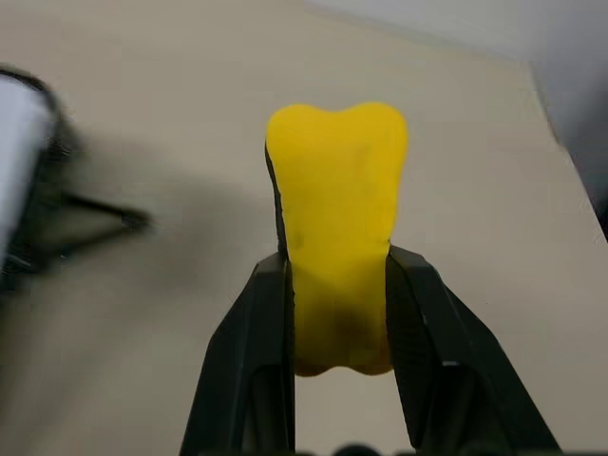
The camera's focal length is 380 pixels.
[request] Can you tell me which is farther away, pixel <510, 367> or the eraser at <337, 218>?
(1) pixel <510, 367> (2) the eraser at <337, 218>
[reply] 2
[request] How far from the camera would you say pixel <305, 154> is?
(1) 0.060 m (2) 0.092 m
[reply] 2
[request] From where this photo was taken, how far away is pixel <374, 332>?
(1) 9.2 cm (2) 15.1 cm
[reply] 1
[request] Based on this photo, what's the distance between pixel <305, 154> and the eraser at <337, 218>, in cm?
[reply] 1.8 cm
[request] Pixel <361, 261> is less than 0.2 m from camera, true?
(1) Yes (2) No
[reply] 1
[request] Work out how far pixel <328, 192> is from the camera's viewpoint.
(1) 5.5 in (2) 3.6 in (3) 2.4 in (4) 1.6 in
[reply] 2
